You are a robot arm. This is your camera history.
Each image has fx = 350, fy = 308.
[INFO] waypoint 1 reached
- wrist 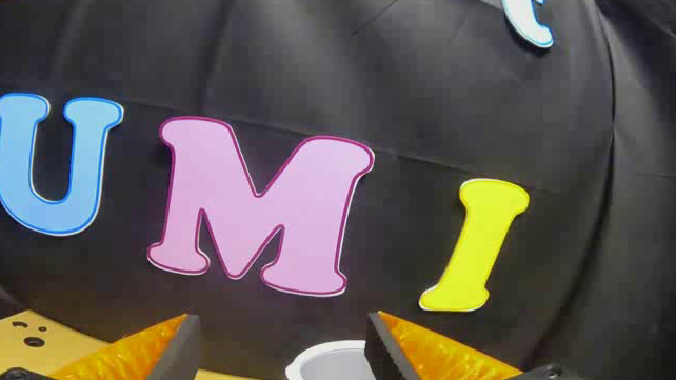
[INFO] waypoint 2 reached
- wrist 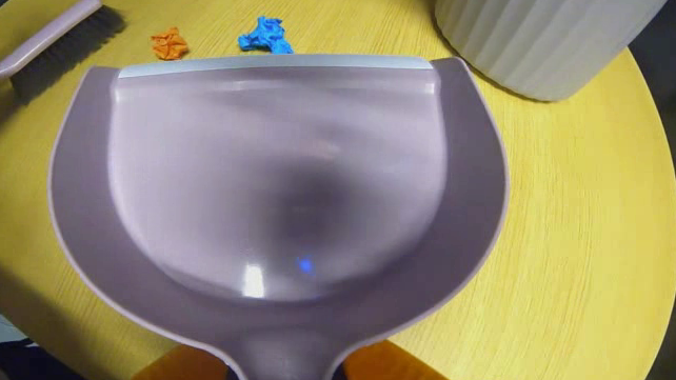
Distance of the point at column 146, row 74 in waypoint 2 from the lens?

15.0 cm

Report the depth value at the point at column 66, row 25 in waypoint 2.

19.3 cm

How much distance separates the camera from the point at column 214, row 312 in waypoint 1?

59.4 cm

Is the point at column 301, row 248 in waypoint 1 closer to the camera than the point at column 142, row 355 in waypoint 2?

No

